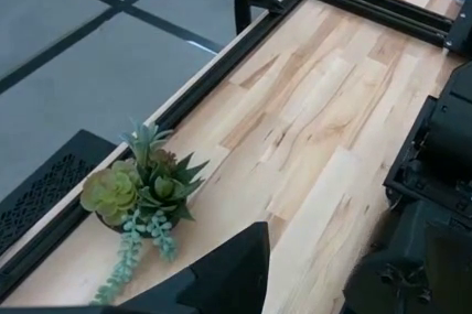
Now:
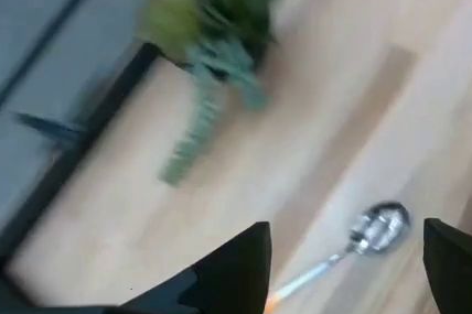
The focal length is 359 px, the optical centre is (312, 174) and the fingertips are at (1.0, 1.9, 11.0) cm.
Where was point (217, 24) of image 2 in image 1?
[150, 205]
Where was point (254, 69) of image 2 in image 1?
[170, 231]
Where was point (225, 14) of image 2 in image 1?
[157, 199]
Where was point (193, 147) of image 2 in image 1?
[110, 289]
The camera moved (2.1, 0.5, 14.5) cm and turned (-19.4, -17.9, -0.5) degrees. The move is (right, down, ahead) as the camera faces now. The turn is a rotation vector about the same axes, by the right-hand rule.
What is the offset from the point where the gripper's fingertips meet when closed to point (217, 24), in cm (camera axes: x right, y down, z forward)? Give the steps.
Same point in image 1: (150, 205)
Lens distortion: small
Corrected for the turn = (150, 205) rotated by (19.4, 17.9, 0.5) degrees = (270, 82)
Disparity in y = 82 - 24 = 58 px
Pixels from centre = 82 - 174 = -92 px
Depth = (focal length × move down - pixels from centre × move ahead) / disparity = (359 × 0.5 - (-92) × 14.5) / 58 = (179.5 - (-1334)) / 58 = 1513.5 / 58 = 26.1 cm
Right of the camera = (x - centre x) × depth / focal length = (217 - 312) × 26.1 / 359 = -6.9 cm
Down from the camera = (y - centre y) × depth / focal length = (24 - 174) × 26.1 / 359 = -10.9 cm
Offset = (right, down, depth) - fingertips = (-6.9, -10.9, 26.1) - (1.0, 1.9, 11.0) = (-7.9, -12.8, 15.1) cm
Between the fingers? no
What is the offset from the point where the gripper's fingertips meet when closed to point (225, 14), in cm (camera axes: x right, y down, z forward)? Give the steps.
Same point in image 1: (157, 199)
Lens distortion: small
Corrected for the turn = (157, 199) rotated by (19.4, 17.9, 0.5) degrees = (276, 76)
Disparity in y = 76 - 14 = 62 px
Pixels from centre = 76 - 174 = -98 px
Depth = (focal length × move down - pixels from centre × move ahead) / disparity = (359 × 0.5 - (-98) × 14.5) / 62 = (179.5 - (-1421)) / 62 = 1600.5 / 62 = 25.8 cm
Right of the camera = (x - centre x) × depth / focal length = (225 - 312) × 25.8 / 359 = -6.3 cm
Down from the camera = (y - centre y) × depth / focal length = (14 - 174) × 25.8 / 359 = -11.5 cm
Offset = (right, down, depth) - fingertips = (-6.3, -11.5, 25.8) - (1.0, 1.9, 11.0) = (-7.3, -13.4, 14.8) cm
Between the fingers? no
